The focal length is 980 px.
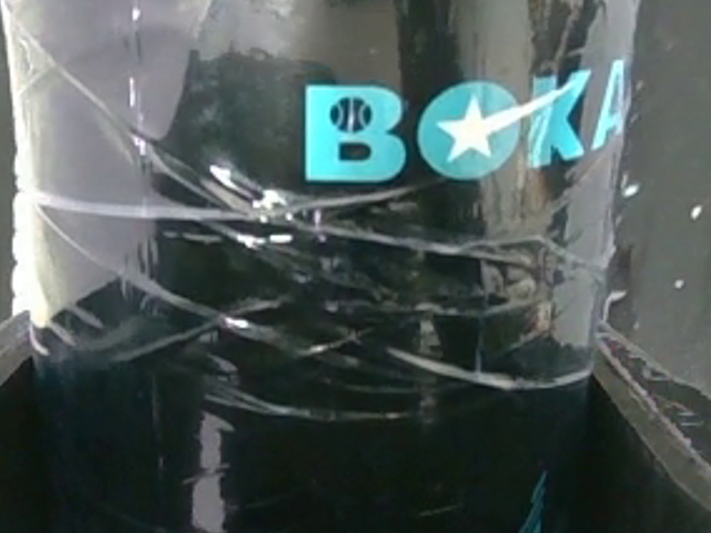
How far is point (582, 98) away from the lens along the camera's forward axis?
0.083 m

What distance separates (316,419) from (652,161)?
0.854 ft

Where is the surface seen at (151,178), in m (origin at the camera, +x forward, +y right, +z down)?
(0.079, -0.017, -0.007)

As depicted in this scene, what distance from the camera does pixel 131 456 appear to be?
0.297ft

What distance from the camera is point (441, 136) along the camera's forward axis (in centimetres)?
7.6

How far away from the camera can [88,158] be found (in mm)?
82

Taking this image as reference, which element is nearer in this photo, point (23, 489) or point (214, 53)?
point (214, 53)

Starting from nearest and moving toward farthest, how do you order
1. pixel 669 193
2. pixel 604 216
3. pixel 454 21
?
pixel 454 21 → pixel 604 216 → pixel 669 193

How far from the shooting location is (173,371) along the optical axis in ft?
0.278

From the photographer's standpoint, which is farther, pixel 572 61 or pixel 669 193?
pixel 669 193

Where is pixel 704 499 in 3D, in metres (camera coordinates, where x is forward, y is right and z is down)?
(0.078, 0.028, 0.018)

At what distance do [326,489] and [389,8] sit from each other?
41mm

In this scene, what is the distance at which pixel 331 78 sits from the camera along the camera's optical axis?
73 millimetres

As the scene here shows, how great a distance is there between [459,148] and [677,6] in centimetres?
28.1

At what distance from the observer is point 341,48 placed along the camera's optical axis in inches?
2.85

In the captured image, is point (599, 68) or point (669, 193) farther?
point (669, 193)

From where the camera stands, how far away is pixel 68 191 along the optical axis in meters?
0.085

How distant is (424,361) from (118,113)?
1.28 inches

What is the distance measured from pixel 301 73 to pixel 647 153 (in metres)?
0.267

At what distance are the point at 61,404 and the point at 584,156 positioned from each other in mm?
56

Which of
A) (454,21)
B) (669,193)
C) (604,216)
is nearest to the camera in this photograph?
(454,21)

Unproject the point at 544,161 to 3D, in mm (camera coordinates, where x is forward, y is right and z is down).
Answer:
(82, 16, -9)

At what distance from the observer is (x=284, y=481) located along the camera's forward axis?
0.086 meters
